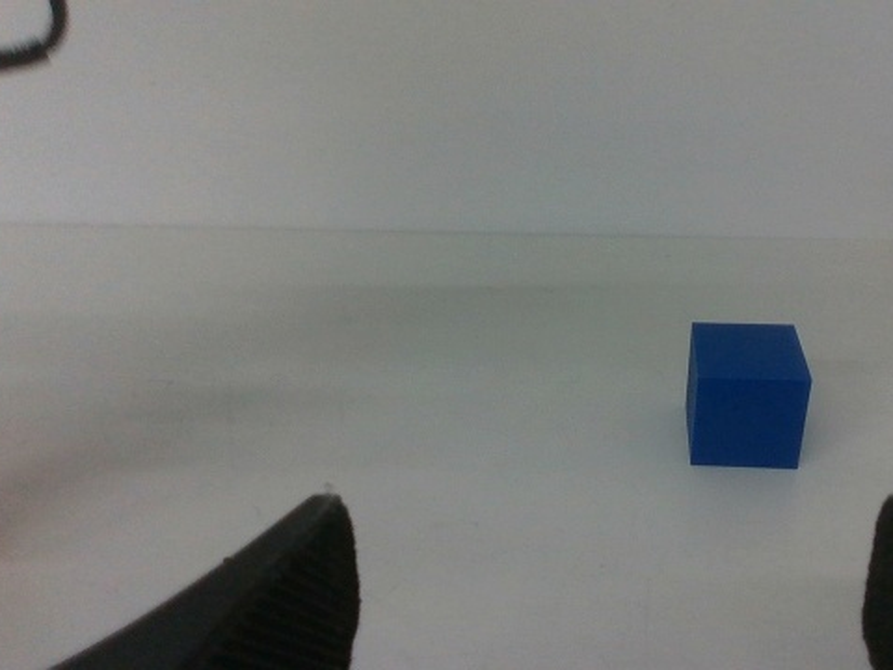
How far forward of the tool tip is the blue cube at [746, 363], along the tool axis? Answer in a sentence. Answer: Moving straight along its axis, the tool tip reaches the level of the blue cube at [746, 363] after 24.3 cm.
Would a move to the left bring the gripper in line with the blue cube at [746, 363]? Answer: no
